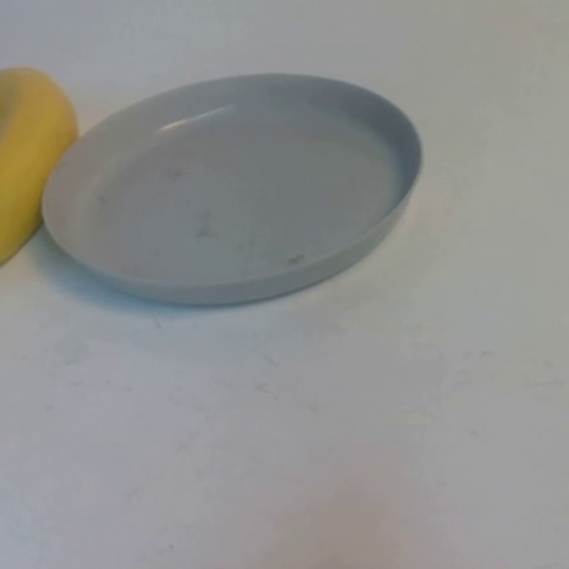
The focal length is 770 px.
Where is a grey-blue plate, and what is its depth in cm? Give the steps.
Pixel: (233, 192)
Edge pixels: (43, 218), (420, 164)
Span in pixels = sqrt((420 - 43)^2 + (218 - 164)^2) = 381 px
Real span: about 19.0 cm
Distance = focal length * real span / span in pixels = 770 * 19.0 / 381 = 38.4 cm
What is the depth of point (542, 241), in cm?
36.6
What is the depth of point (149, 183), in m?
0.425
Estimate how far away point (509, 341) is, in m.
0.320
